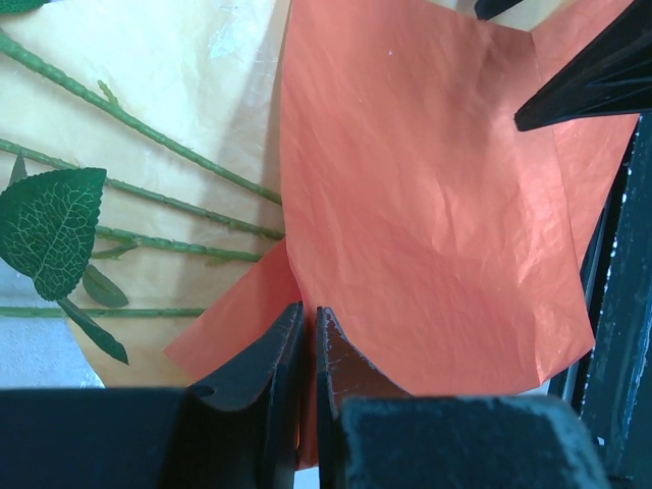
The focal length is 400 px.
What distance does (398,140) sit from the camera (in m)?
0.237

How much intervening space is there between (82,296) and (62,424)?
0.197 m

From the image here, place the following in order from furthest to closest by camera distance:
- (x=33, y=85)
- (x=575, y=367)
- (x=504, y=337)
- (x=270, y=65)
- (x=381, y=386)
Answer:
(x=575, y=367), (x=504, y=337), (x=270, y=65), (x=33, y=85), (x=381, y=386)

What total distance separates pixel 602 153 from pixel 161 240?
1.065 ft

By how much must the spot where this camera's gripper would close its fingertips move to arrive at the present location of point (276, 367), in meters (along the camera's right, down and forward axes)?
(-0.004, 0.002, -0.061)

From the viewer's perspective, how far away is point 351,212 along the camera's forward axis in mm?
225

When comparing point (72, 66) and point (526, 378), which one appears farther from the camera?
point (526, 378)

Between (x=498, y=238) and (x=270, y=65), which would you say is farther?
(x=498, y=238)

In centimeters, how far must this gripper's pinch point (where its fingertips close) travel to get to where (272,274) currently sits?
7.6

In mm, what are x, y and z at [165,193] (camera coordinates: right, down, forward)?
(-89, -29, 210)

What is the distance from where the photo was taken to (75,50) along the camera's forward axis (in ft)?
0.622

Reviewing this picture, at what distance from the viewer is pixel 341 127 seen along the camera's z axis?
223 mm

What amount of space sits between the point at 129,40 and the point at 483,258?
23.7 centimetres

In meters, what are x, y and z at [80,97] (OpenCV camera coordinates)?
(-0.123, -0.073, 0.191)

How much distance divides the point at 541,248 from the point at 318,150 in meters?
0.172

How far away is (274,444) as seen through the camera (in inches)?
2.43

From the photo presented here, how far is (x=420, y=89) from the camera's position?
24.1 cm

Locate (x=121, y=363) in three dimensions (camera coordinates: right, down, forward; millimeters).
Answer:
(-112, 61, 209)

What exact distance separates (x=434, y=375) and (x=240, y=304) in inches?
4.95

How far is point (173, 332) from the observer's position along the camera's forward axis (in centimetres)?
21.7

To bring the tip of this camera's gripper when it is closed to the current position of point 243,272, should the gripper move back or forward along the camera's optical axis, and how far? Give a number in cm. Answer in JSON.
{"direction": "forward", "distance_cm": 8.1}

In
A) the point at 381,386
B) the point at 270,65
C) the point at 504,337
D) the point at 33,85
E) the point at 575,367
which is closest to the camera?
the point at 381,386

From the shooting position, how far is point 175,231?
0.699 feet

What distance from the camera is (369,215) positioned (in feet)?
0.752

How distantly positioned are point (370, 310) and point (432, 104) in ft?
0.432

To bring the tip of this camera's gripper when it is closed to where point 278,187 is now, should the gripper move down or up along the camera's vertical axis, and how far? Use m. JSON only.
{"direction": "up", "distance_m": 0.059}

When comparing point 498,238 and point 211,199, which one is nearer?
point 211,199
